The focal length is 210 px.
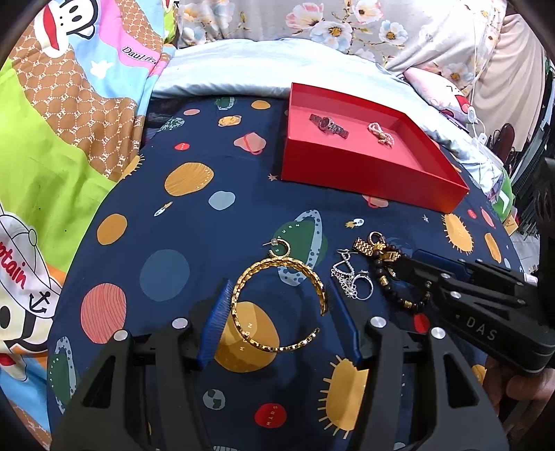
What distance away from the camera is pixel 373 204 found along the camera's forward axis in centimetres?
21.3

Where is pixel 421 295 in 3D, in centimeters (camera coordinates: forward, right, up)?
(15.3, 12.9, -6.3)

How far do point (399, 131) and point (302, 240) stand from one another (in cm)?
36.0

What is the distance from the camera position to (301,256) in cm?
16.5

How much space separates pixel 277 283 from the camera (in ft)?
0.488

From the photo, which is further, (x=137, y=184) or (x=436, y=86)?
(x=436, y=86)

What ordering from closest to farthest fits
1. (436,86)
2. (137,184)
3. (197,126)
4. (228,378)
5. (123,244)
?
(228,378) < (123,244) < (137,184) < (197,126) < (436,86)

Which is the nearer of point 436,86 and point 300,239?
point 300,239

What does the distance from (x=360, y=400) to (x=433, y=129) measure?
1.887ft

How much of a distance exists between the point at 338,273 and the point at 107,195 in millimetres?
243

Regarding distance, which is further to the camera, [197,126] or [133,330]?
[197,126]

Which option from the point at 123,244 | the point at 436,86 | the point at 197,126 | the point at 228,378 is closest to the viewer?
the point at 228,378

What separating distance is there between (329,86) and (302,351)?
488 millimetres

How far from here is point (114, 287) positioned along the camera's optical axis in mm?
123

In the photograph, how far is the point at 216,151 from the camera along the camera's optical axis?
0.782 ft

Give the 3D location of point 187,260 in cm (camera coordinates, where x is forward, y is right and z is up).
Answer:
(14.9, -6.7, -2.6)

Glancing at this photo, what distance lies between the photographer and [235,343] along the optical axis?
0.118 metres

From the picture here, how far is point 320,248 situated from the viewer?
0.564 feet

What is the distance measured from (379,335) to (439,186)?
0.700 feet

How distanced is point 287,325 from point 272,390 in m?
0.045

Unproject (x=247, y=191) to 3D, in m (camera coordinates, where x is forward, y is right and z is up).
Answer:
(0.200, -0.029, 0.032)

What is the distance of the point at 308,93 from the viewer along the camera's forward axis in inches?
13.27

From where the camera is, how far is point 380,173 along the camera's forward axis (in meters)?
0.193
